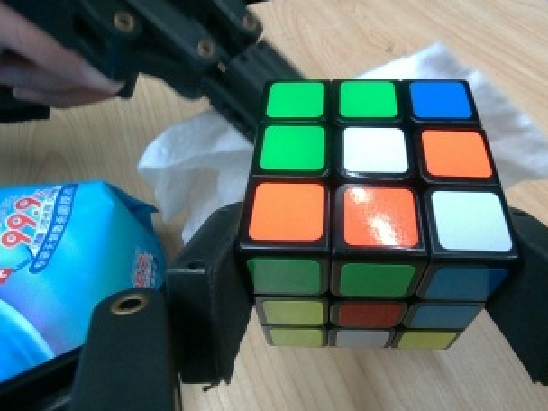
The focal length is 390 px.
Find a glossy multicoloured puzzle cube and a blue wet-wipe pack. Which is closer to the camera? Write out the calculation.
Glossy multicoloured puzzle cube: pixel (379, 253), depth ≈ 6.7 cm
Blue wet-wipe pack: pixel (53, 244), depth ≈ 13.9 cm
Comparison: 6.7 < 13.9
Answer: glossy multicoloured puzzle cube
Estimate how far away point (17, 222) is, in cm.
14.2
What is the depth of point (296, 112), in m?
0.087
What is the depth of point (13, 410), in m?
0.059
